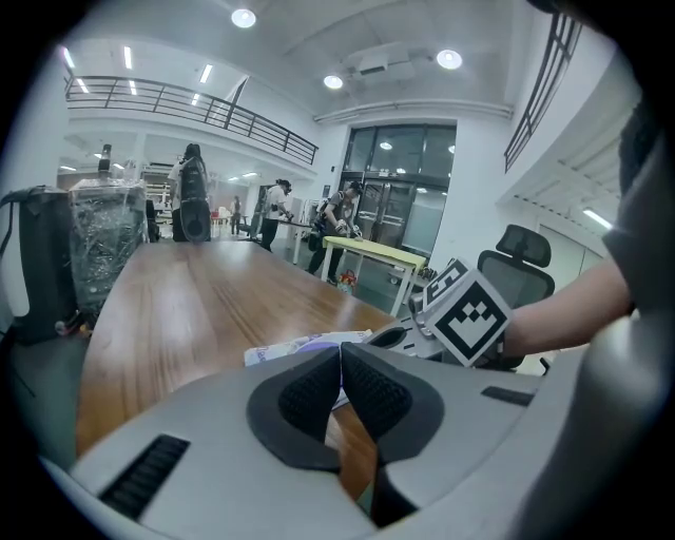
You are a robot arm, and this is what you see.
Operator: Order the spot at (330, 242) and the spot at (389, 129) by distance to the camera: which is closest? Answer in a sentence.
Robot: In the comparison between the spot at (330, 242) and the spot at (389, 129), the closer to the camera is the spot at (330, 242).
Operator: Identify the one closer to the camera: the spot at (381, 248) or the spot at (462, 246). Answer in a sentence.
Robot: Of the spot at (381, 248) and the spot at (462, 246), the camera is closer to the spot at (381, 248).
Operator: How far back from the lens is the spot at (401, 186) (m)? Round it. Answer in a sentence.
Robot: From where the picture was taken, the spot at (401, 186) is about 3.9 m away.
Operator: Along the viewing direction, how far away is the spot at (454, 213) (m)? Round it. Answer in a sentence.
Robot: From the lens, the spot at (454, 213) is about 3.1 m away.
